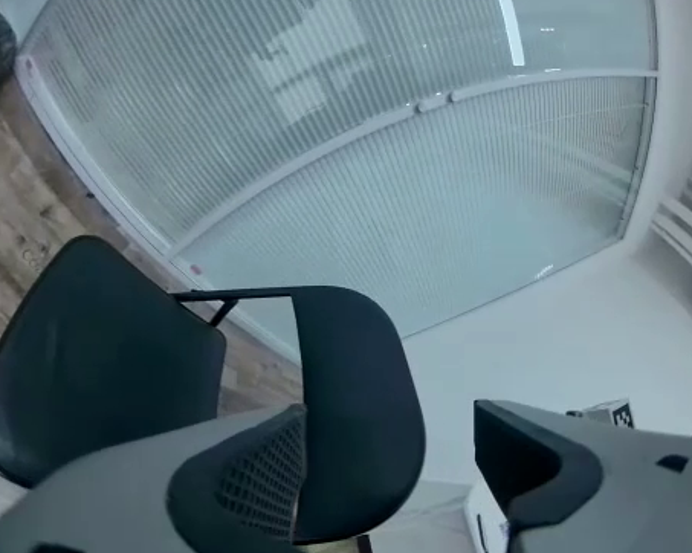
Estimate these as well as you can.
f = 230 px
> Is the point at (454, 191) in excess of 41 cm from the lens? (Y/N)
Y
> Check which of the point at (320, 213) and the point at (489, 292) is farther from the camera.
point at (489, 292)
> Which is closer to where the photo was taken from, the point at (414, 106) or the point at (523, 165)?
point at (414, 106)
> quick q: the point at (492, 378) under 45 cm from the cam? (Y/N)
N
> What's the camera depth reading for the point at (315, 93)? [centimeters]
58.2
